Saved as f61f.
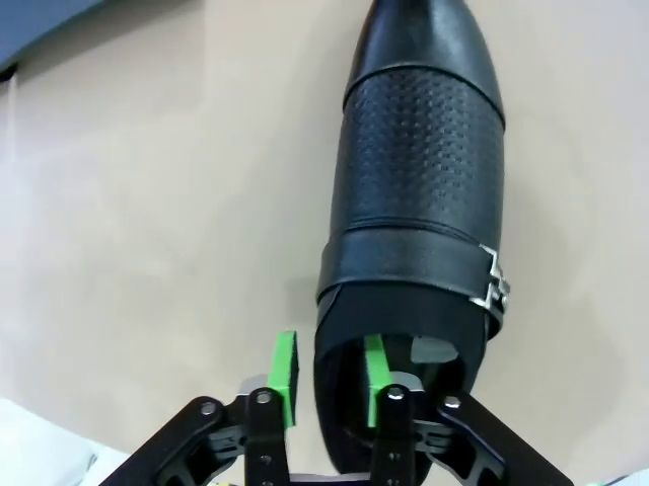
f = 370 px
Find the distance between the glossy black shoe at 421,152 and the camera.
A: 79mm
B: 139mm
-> B
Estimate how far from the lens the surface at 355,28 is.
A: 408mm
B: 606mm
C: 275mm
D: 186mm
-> D
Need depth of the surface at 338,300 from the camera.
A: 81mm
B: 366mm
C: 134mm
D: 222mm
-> C
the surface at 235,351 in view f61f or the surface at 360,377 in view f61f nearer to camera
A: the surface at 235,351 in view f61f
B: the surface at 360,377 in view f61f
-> B
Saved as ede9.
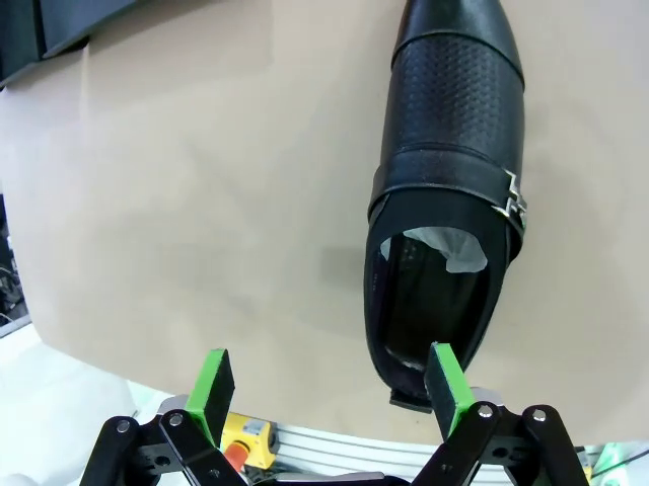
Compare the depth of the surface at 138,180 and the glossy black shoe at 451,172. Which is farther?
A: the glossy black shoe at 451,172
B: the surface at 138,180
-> B
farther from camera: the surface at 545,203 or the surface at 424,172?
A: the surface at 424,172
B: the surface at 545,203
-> B
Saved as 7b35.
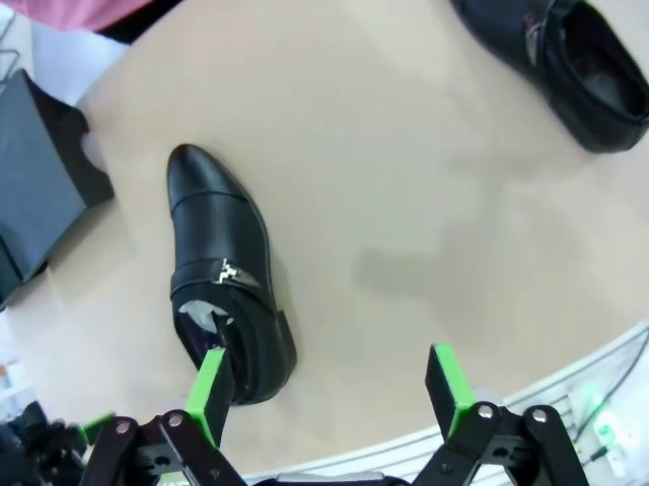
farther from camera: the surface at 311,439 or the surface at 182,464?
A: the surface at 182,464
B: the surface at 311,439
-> B
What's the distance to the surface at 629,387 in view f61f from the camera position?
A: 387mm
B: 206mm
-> B
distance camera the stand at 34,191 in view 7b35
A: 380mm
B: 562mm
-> A
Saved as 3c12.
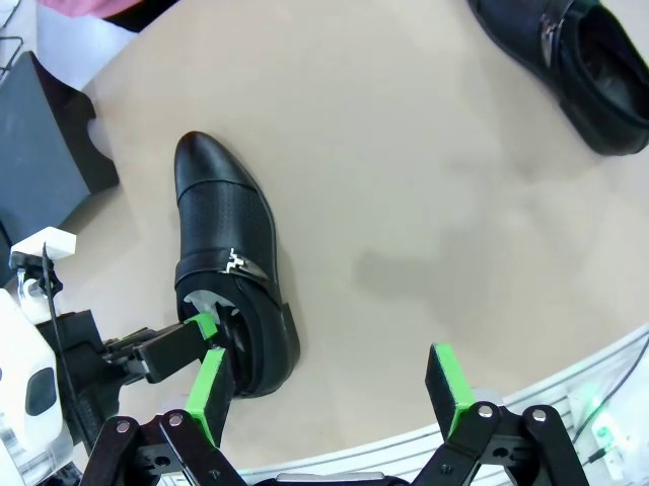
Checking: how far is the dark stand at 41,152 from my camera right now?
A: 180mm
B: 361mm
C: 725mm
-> B
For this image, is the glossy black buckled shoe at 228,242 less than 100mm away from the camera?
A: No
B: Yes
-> A
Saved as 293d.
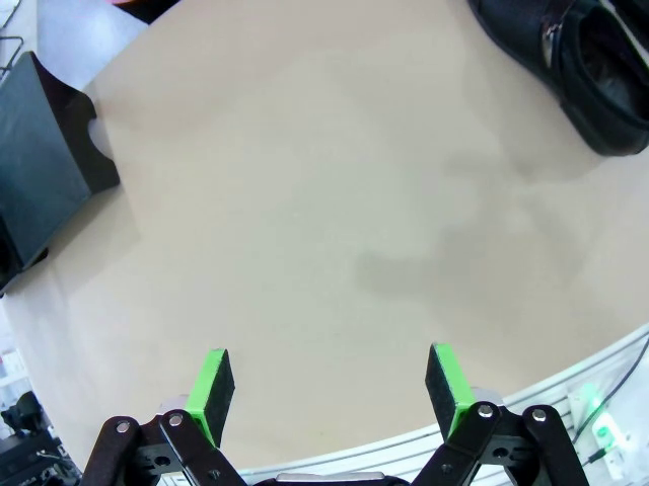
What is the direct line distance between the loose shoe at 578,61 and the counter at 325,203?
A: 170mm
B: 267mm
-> B
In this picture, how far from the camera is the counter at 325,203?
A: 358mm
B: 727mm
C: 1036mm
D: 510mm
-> A
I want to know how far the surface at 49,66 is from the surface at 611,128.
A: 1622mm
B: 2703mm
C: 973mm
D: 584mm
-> B
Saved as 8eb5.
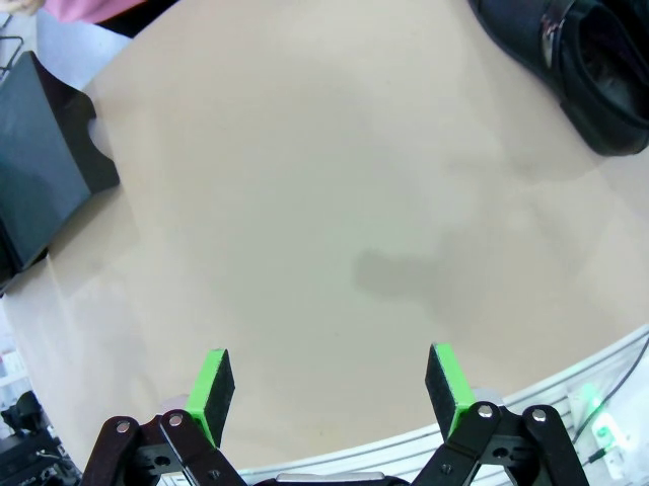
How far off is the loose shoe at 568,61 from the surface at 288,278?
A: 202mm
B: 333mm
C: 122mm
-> B
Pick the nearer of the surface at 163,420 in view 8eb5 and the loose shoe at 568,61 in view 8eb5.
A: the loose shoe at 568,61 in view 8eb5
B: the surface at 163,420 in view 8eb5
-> B
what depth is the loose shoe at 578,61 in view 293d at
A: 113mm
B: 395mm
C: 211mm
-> C
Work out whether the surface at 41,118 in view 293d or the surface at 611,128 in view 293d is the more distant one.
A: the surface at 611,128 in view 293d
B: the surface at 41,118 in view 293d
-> B
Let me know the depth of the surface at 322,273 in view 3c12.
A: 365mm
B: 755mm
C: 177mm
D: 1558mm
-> A
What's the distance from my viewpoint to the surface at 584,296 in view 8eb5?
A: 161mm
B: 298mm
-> B
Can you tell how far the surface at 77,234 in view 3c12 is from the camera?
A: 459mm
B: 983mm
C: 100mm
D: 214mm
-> A
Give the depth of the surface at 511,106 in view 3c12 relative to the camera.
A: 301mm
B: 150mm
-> A
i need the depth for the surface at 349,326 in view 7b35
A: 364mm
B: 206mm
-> A
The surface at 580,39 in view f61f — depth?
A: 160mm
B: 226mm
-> A
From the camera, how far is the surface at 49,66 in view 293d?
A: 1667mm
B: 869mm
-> A
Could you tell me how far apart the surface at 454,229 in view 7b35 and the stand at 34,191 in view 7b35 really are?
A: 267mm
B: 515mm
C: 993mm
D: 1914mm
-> B
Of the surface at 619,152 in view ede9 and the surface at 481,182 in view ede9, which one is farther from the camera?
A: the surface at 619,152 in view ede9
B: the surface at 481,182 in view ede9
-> A
